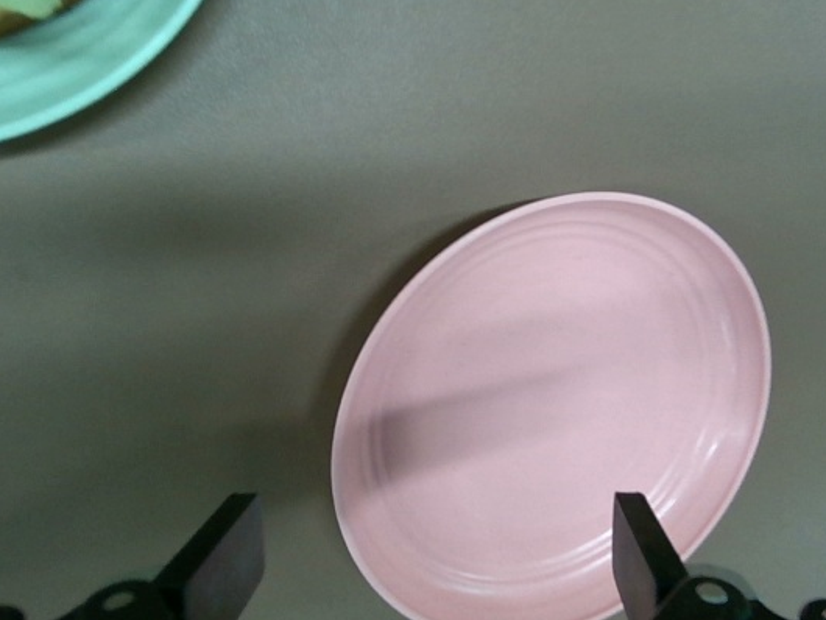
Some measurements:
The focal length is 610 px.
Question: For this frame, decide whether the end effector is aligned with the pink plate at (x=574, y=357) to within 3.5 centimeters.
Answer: no

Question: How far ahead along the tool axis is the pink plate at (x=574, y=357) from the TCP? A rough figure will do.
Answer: 10 centimeters

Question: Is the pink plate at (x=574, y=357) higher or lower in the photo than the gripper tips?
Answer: higher

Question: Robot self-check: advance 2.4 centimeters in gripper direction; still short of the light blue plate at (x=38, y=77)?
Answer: no

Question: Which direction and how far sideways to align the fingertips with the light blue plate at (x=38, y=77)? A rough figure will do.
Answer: left by 11 centimeters

